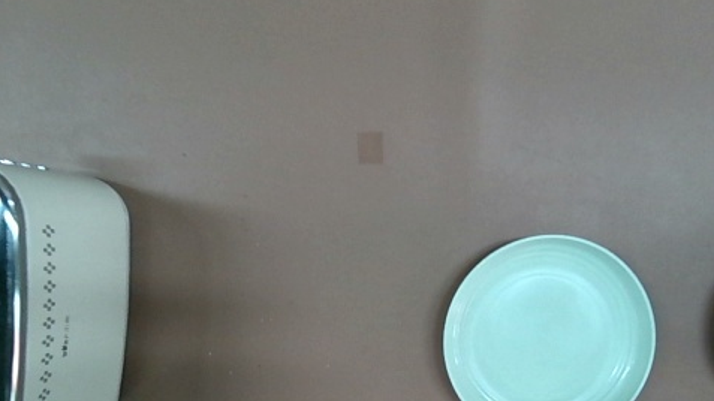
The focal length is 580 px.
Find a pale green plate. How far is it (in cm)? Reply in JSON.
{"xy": [551, 326], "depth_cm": 55.4}
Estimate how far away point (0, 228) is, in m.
0.371
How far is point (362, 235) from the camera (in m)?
0.554
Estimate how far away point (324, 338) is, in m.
0.561
